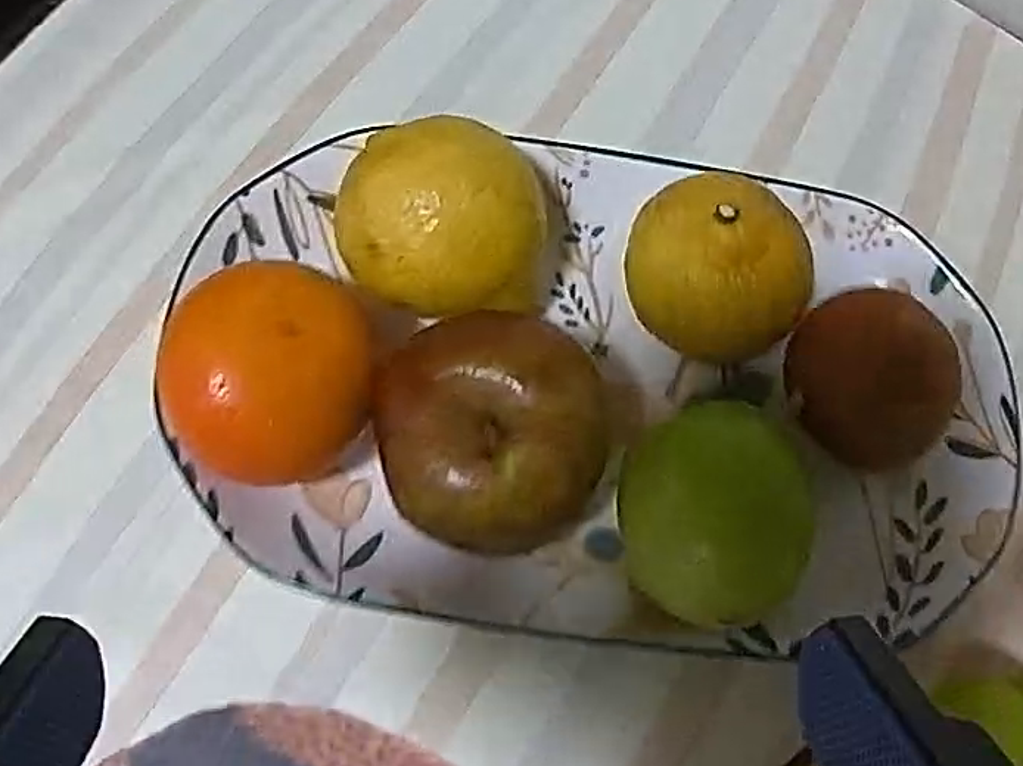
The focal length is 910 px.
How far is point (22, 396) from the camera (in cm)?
29.7
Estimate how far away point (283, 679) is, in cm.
26.1
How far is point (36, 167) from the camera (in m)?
0.333
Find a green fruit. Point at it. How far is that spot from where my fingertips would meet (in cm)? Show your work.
Where the fingertips would meet: pixel (444, 602), depth ≈ 13.1 cm
Green fruit: pixel (714, 516), depth ≈ 22.3 cm
Forward = object depth − fingertip depth = 22.3 − 13.1 = 9.2 cm
Right of the fingertips ≈ 6.9 cm
Down from the fingertips ≈ 0.3 cm
Straight-line distance = √(forward² + right² + down²) = √(9.2² + 6.9² + 0.3²) = 11.5 cm
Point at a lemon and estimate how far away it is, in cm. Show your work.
Pixel: (441, 236)
Opposite edges: (332, 223), (557, 210)
Apparent size = √((557 − 332)² + (223 − 210)²) = 225 px
Physical size ≈ 6.6 cm
Depth = focal length × physical size ÷ apparent size = 910 × 6.6 ÷ 225 = 26.7 cm
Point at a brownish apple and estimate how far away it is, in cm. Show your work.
Pixel: (493, 450)
Opposite edges: (383, 465), (620, 399)
Apparent size = √((620 − 383)² + (465 − 399)²) = 246 px
Physical size ≈ 6.4 cm
Depth = focal length × physical size ÷ apparent size = 910 × 6.4 ÷ 246 = 23.7 cm
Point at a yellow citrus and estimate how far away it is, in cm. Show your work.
Pixel: (721, 265)
Opposite edges: (648, 199), (785, 336)
Apparent size = √((785 − 648)² + (336 − 199)²) = 194 px
Physical size ≈ 5.7 cm
Depth = focal length × physical size ÷ apparent size = 910 × 5.7 ÷ 194 = 26.7 cm
